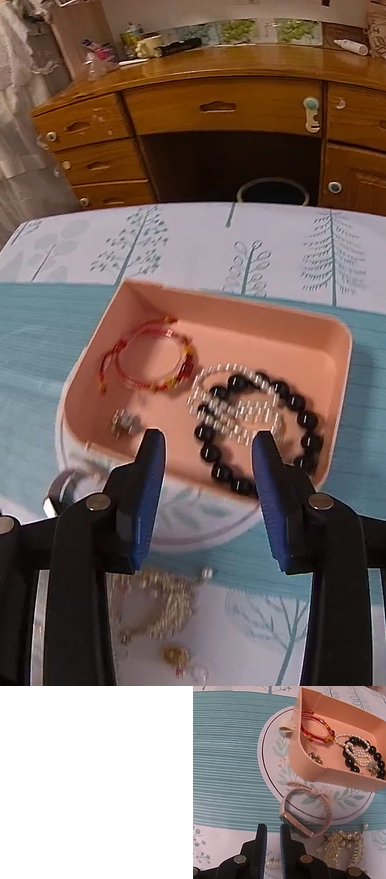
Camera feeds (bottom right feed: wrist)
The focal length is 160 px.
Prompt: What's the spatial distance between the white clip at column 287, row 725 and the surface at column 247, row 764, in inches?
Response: about 3.2 in

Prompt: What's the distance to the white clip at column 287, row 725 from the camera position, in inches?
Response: about 8.8 in

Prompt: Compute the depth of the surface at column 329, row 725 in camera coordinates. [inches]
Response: about 11.1 in

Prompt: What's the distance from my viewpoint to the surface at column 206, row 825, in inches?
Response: about 7.2 in

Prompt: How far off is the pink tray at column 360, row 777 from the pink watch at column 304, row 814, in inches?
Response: about 3.7 in

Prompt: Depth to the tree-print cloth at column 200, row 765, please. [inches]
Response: about 8.1 in

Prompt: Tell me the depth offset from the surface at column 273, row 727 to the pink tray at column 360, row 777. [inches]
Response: about -1.8 in

